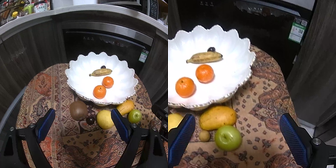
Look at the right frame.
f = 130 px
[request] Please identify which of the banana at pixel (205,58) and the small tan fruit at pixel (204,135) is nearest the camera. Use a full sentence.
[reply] Between the banana at pixel (205,58) and the small tan fruit at pixel (204,135), the lens is nearest to the small tan fruit.
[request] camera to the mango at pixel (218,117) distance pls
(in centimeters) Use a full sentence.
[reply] From the viewpoint of this photo, the mango at pixel (218,117) is 23.4 centimeters away.
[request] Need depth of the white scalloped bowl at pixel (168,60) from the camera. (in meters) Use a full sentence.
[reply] The range from the camera to the white scalloped bowl at pixel (168,60) is 0.317 meters.
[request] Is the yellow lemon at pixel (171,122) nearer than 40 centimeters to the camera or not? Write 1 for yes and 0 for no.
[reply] 1
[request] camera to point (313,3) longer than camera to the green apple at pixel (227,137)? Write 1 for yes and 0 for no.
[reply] 1
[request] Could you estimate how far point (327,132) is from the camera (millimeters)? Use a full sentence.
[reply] Measured from the camera, point (327,132) is 597 millimeters away.
